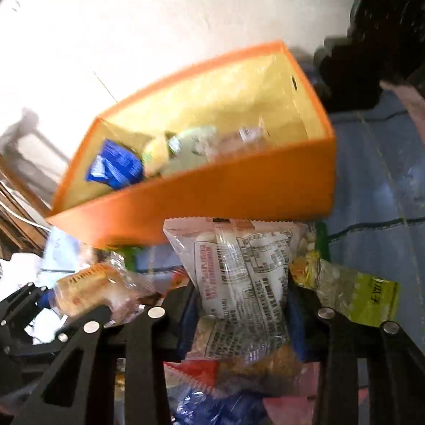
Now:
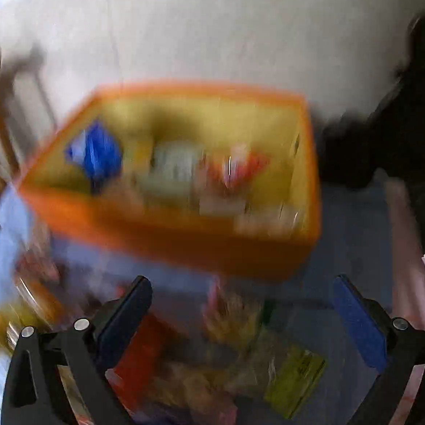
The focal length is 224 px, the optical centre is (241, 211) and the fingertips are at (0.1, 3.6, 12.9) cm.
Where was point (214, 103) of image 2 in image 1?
[203, 79]
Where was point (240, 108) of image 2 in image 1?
[229, 73]
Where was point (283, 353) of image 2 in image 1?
[350, 284]
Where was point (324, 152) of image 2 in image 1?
[324, 85]
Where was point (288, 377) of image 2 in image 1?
[363, 310]
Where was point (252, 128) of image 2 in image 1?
[248, 88]
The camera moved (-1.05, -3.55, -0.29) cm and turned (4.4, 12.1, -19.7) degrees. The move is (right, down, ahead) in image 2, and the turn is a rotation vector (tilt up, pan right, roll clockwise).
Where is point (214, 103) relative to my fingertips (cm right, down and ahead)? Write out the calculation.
Match in image 1: (203, 79)
Lens distortion: too large to triangulate
Depth ~ 29.2 cm
Right of the camera ~ -3.9 cm
Down from the camera ~ -15.6 cm
From the fingertips = (right, down, depth) - fingertips = (-3.9, -15.6, 29.2) - (0.1, 3.6, 12.9) = (-4.0, -19.2, 16.3) cm
Between the fingers? no
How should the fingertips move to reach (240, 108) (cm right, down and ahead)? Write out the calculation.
Match in image 1: (229, 73)
Lens distortion: too large to triangulate
Depth ~ 29.4 cm
Right of the camera ~ -0.1 cm
Down from the camera ~ -14.7 cm
From the fingertips = (right, down, depth) - fingertips = (-0.1, -14.7, 29.4) - (0.1, 3.6, 12.9) = (-0.2, -18.3, 16.5) cm
Between the fingers? no
